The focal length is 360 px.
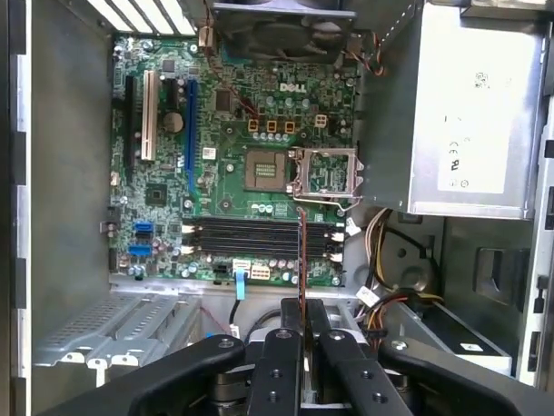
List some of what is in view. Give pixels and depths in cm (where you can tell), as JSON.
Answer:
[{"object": "green board", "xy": [213, 136], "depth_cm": 36.2}, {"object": "ram stick", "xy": [302, 253]}]

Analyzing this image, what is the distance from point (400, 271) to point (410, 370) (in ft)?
0.999

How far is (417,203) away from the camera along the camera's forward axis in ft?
0.744

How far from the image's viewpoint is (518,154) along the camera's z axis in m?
0.225

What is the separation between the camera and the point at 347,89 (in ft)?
1.178

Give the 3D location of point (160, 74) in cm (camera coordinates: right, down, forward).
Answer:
(-11.6, -13.3, 35.6)

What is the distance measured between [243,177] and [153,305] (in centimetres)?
15.3

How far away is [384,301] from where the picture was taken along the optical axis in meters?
0.340

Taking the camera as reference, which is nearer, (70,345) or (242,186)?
(70,345)

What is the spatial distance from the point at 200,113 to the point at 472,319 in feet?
1.020

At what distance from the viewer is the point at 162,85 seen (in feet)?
1.169

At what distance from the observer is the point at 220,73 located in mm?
357

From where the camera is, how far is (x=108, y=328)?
0.285 metres

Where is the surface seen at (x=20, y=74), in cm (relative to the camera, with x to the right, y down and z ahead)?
(-15.0, -7.8, 20.9)

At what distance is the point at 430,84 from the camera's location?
0.727 ft

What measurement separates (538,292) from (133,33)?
40.1cm

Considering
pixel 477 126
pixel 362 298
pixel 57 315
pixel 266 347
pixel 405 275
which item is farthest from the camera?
pixel 405 275

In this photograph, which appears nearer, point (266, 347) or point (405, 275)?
point (266, 347)
